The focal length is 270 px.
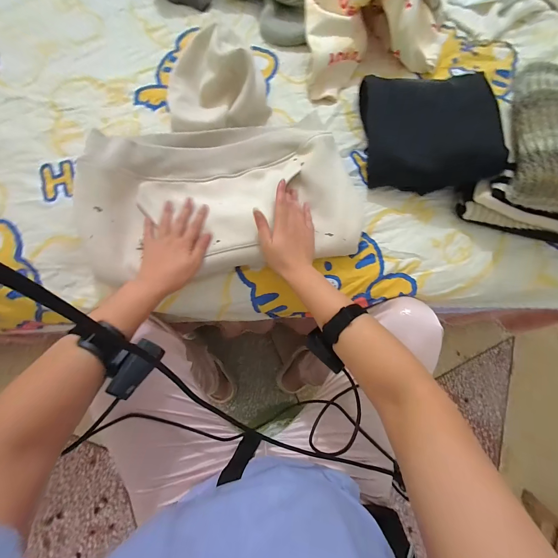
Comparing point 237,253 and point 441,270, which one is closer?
point 237,253

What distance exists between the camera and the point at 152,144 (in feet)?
1.502

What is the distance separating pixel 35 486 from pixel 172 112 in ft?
1.696

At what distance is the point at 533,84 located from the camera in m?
0.444

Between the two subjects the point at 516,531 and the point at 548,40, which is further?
the point at 548,40

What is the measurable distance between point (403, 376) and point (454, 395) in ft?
2.385

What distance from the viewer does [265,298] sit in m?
0.484

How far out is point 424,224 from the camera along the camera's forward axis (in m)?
0.511

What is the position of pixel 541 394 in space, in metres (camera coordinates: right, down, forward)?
(0.853, 0.374, 0.886)

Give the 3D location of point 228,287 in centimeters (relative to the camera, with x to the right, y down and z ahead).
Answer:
(-8.8, 1.6, 47.5)

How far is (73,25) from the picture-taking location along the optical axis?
0.636 m

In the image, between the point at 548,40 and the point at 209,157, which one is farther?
the point at 548,40

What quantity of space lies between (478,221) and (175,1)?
85.1 centimetres

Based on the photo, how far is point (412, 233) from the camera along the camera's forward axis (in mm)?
506

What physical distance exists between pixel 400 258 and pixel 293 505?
0.403m

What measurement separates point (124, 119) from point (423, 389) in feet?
2.242

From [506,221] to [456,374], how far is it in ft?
1.863

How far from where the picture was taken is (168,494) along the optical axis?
39.5cm

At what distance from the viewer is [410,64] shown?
618mm

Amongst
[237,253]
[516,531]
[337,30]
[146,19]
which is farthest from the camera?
[146,19]

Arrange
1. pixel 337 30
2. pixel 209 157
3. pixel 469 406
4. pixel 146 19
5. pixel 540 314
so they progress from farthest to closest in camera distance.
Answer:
pixel 469 406 > pixel 540 314 > pixel 146 19 > pixel 337 30 > pixel 209 157

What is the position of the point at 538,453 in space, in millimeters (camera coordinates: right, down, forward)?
(805, 543, 847)

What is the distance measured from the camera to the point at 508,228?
1.630ft
